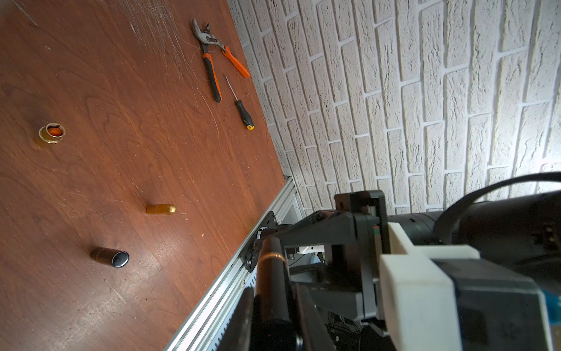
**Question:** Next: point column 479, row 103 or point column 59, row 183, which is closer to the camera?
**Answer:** Point column 59, row 183

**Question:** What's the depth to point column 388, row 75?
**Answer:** 54.1 cm

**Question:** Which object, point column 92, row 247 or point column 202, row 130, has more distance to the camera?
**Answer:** Point column 202, row 130

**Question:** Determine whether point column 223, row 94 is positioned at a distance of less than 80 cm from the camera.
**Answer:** Yes

